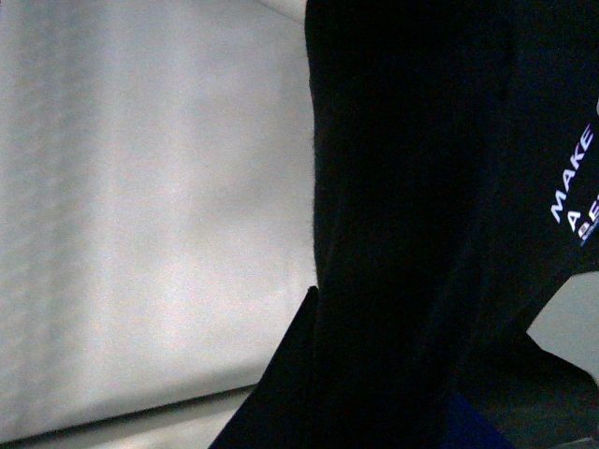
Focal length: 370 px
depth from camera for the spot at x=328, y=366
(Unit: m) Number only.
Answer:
0.070
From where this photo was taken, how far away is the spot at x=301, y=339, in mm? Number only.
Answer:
71
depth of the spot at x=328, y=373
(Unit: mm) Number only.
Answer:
69
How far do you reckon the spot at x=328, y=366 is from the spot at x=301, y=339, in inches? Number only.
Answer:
0.3
